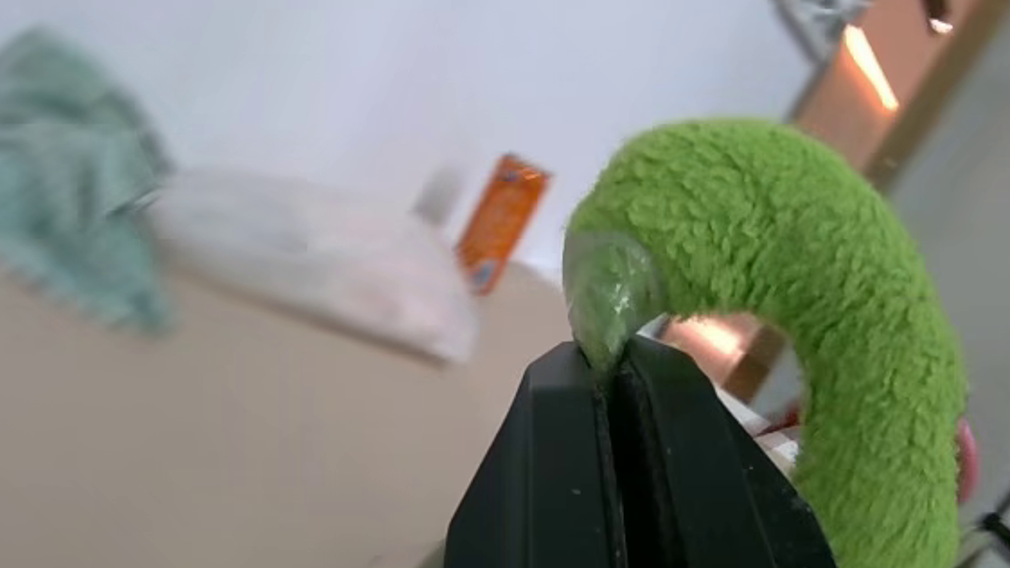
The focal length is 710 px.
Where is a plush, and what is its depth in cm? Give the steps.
Location: (825, 342)
Opposite edges: (615, 157), (957, 504)
Apparent size = sqrt((957 - 615)^2 + (504 - 157)^2) = 487 px
Physical size ≈ 6.6 cm
Depth = focal length * physical size / apparent size = 710 * 6.6 / 487 = 9.6 cm
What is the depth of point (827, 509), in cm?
9.5
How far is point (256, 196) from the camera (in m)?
0.51
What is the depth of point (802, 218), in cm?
9.3
